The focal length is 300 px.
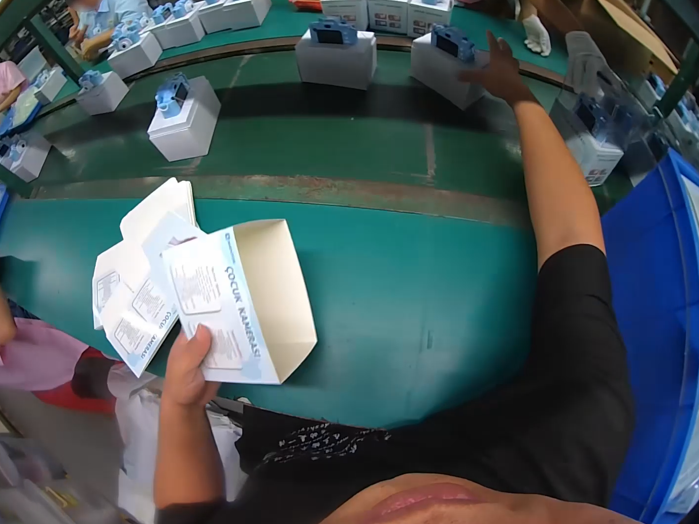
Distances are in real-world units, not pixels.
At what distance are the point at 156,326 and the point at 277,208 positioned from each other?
0.834 feet

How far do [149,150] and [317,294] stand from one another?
510 mm

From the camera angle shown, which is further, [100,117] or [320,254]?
[100,117]

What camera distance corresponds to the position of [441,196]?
1.481 feet

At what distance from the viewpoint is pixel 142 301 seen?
374 millimetres

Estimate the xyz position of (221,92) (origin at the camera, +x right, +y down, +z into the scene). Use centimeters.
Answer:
(-27.8, -38.9, 56.5)

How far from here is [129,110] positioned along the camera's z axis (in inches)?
23.63

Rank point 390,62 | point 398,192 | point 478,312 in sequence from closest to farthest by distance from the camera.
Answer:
point 478,312, point 398,192, point 390,62

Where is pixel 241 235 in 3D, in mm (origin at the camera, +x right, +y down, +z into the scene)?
(-118, -29, 318)

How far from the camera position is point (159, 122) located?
422 millimetres

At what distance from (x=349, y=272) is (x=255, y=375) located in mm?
201

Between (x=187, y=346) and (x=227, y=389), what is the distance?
0.485 ft

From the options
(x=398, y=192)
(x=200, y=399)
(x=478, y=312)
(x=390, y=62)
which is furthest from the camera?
(x=390, y=62)

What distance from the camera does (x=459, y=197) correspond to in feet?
1.478

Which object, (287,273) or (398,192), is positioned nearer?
(287,273)

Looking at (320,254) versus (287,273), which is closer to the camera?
(287,273)

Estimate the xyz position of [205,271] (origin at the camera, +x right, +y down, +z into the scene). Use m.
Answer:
(-0.127, 0.009, 0.246)

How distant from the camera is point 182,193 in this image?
0.452 m

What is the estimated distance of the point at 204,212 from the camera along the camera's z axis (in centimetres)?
45.2

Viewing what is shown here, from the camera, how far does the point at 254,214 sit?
0.447m

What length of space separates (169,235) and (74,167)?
20.61 inches

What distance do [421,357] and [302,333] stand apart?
16.2cm

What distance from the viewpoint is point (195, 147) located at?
1.552 feet
